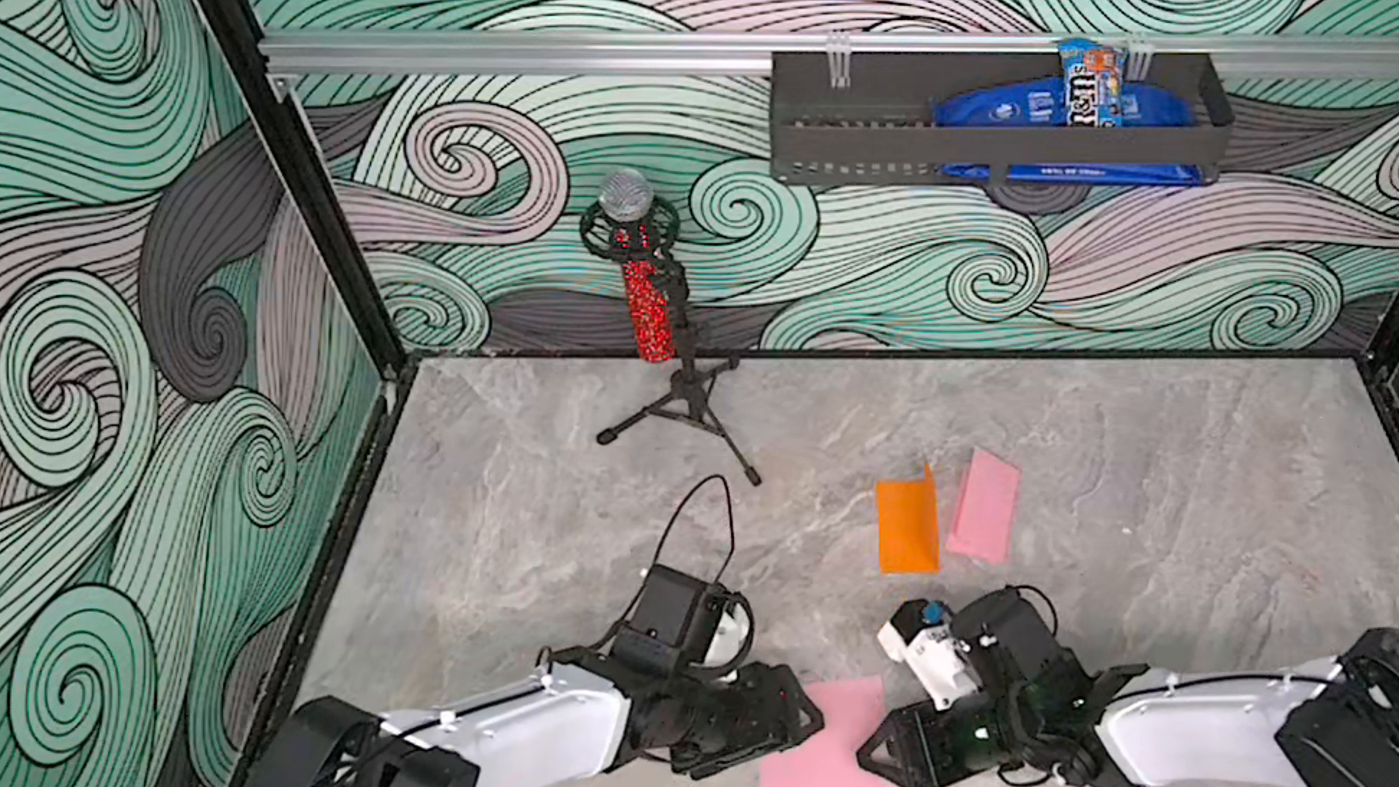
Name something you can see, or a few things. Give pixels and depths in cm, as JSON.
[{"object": "orange square paper", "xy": [907, 521], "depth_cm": 107.7}, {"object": "microphone on tripod", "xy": [631, 226], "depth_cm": 100.9}, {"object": "blue snack packet", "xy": [1088, 88], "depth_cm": 91.9}]
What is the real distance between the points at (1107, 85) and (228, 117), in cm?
80.3
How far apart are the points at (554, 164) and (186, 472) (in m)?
0.454
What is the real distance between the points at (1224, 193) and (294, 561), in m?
1.043
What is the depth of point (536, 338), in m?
1.276
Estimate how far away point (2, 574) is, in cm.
70.1
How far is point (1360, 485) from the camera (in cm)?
112.0
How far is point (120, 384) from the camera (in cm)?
81.7
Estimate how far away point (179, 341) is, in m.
0.891
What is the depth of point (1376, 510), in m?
1.092
